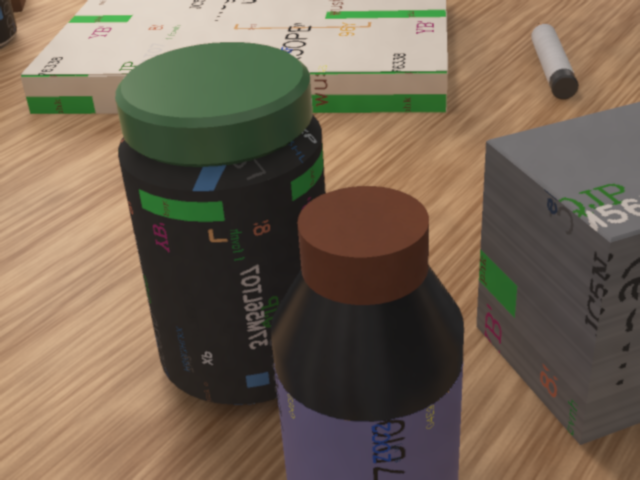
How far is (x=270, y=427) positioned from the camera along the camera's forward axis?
0.29m

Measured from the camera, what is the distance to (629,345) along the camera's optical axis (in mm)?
261

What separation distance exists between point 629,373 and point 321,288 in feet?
0.38

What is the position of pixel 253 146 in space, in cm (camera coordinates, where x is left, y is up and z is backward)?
(1.8, 2.5, -24.6)

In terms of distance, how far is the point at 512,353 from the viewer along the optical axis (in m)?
0.30

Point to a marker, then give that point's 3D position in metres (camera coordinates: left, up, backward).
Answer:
(554, 62), at (-0.125, 0.094, -0.482)

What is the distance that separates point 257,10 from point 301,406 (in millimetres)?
376

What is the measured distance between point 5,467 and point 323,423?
0.12 meters

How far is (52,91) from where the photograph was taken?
1.600ft

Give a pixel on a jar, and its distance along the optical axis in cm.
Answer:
(218, 205), 25.0 cm

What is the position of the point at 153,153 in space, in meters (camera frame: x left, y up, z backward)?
(0.046, 0.024, -0.249)

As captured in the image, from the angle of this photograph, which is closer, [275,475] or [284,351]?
[284,351]

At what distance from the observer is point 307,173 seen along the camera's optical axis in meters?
0.26

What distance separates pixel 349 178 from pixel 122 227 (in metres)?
0.10

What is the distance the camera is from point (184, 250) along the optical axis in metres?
0.26

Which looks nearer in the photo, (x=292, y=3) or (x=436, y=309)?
(x=436, y=309)

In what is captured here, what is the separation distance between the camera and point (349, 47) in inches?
19.30

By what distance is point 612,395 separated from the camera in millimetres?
270

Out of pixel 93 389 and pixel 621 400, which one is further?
pixel 93 389
